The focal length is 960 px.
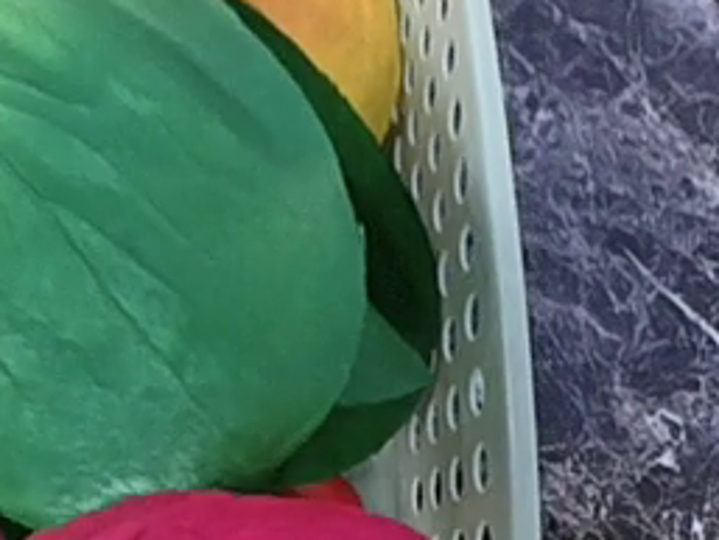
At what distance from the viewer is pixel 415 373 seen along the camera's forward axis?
0.553 ft

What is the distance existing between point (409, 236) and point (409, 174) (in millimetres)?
42

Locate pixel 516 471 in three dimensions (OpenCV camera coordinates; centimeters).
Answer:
(2.8, 3.5, 16.5)

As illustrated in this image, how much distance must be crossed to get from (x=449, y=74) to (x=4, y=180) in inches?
4.16

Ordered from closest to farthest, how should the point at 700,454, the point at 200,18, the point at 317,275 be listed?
the point at 317,275 < the point at 200,18 < the point at 700,454

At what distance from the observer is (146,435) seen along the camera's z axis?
12.9 cm

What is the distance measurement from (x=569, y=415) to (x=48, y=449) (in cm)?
16.5

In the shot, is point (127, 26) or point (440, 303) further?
point (440, 303)

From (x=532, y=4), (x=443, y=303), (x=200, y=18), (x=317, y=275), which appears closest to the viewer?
(x=317, y=275)

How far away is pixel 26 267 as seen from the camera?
5.44 inches

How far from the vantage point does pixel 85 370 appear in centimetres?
13.3

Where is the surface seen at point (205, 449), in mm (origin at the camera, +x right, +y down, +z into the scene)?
(-21, 24, 128)

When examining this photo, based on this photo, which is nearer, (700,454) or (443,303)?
(443,303)

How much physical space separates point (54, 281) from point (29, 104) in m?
0.031

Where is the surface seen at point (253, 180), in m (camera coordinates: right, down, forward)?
(-0.016, -0.014, 0.148)

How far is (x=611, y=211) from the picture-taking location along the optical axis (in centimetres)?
28.4

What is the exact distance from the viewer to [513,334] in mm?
173

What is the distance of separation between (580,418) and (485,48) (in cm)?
11.3

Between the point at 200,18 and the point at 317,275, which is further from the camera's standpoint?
the point at 200,18

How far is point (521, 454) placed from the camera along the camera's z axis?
166 millimetres

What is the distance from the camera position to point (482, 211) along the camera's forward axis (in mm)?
186

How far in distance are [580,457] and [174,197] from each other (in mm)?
156

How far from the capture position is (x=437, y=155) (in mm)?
220
